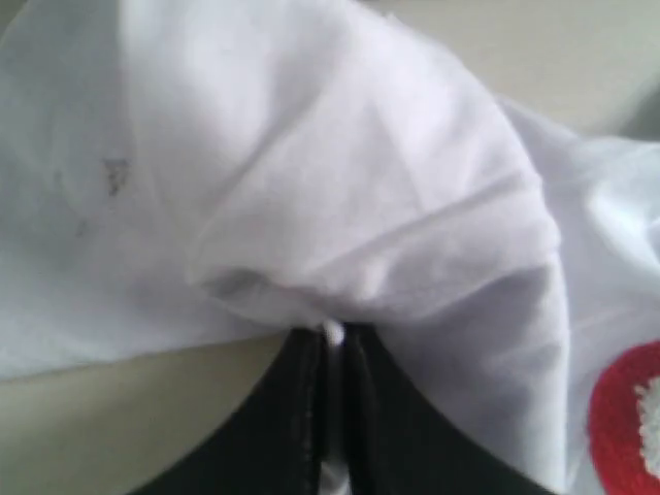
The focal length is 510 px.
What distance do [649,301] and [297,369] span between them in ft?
0.37

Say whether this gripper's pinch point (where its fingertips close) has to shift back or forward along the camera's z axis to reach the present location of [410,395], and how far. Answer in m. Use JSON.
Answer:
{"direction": "back", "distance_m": 0.035}

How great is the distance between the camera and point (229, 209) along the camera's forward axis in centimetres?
13.2

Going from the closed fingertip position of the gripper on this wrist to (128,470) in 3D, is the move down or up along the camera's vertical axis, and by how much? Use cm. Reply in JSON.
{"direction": "down", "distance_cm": 2.4}

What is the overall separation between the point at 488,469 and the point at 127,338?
9.1 centimetres

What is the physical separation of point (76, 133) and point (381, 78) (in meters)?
0.08

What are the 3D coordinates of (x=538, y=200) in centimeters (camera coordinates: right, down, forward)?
(6.1, -0.7, 14.9)

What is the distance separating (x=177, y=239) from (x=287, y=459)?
7.7 centimetres

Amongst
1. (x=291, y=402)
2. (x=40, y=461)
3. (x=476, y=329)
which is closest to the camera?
(x=291, y=402)

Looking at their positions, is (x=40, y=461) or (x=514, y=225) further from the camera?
(x=514, y=225)

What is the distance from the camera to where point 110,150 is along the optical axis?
13.3cm

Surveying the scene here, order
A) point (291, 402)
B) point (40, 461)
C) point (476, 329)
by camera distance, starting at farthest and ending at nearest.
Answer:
point (476, 329)
point (40, 461)
point (291, 402)

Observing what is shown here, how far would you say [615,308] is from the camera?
0.487 feet

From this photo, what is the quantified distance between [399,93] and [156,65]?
6.6 cm

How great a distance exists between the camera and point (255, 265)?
13.0 centimetres

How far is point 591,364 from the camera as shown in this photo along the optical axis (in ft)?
0.48

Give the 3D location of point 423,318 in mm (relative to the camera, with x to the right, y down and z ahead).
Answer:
(25, 25, 136)

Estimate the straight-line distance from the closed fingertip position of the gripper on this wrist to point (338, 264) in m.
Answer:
0.03

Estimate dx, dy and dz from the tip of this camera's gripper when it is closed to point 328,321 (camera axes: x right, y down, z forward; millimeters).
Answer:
(-2, -8, 6)

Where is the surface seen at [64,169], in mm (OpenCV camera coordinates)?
(-67, -14, 130)

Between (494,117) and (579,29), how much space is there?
3.3cm

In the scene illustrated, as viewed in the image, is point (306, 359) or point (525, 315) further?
point (525, 315)

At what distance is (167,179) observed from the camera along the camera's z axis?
0.436ft

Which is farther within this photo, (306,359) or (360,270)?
(360,270)

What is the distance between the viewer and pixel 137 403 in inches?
4.66

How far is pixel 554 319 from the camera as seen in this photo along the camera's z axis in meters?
0.14

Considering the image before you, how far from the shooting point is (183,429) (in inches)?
4.71
